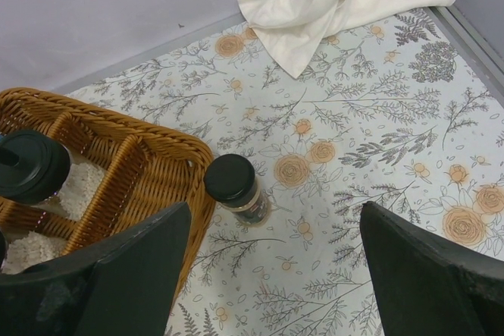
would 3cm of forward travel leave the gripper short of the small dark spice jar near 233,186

yes

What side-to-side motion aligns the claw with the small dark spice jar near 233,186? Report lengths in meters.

From here, 0.032m left.

